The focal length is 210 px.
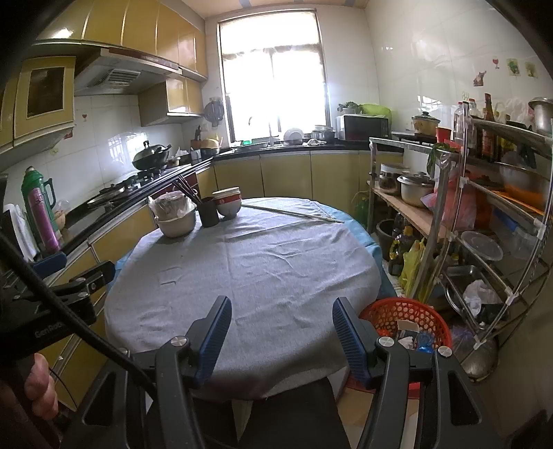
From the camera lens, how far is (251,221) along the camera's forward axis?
800mm

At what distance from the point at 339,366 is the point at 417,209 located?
0.801 meters

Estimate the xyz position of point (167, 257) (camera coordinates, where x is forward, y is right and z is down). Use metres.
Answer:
(0.632, -0.369, 0.045)

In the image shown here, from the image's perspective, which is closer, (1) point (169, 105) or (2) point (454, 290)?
(2) point (454, 290)

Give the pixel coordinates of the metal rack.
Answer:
(484, 221)

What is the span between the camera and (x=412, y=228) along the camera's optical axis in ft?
2.933

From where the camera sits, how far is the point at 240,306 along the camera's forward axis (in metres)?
0.429

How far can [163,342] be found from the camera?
345mm

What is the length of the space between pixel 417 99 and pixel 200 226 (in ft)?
5.681

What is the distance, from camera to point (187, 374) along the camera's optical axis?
6.5cm

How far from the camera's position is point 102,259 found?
621 millimetres

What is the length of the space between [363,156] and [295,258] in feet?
4.870

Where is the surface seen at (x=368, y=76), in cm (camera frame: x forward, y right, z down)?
(162.6, 96.4, -182.0)

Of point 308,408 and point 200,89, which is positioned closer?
point 308,408

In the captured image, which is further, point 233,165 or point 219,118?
point 219,118

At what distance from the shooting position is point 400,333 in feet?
1.393

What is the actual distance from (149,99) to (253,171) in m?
1.186

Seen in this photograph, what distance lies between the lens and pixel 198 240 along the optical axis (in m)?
0.710
